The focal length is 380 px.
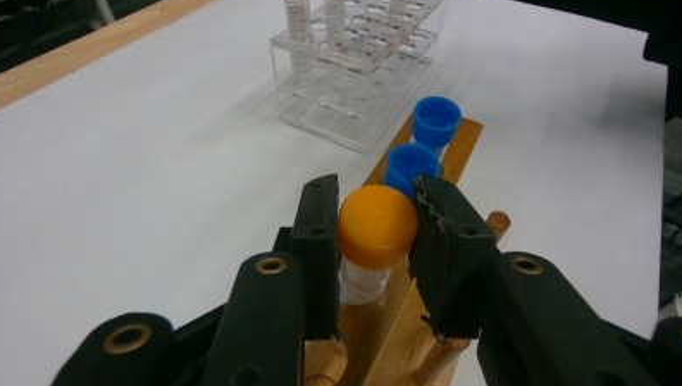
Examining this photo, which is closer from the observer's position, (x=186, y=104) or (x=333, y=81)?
(x=333, y=81)

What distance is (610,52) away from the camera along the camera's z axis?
0.400m

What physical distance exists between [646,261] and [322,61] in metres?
0.246

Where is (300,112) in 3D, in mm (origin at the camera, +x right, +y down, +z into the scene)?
(-34, -68, 319)

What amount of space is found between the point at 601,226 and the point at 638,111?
157 mm

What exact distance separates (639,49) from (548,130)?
0.667 ft

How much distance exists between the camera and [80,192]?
264 millimetres

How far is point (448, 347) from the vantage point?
123 mm

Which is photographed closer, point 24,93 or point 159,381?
point 159,381

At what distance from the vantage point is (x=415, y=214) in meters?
0.089

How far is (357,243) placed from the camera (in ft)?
0.268

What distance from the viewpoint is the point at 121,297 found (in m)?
0.213

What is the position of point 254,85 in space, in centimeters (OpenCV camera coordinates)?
(-8.2, -10.1, 35.3)

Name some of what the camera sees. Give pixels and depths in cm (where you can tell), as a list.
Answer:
- clear plastic tube [376,228]
- brown wooden rack [462,143]: 17.7 cm

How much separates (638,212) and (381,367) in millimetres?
218

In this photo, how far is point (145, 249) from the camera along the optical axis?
0.768 feet

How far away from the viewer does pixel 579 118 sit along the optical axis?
12.90 inches

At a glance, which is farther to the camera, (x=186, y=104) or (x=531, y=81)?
(x=531, y=81)
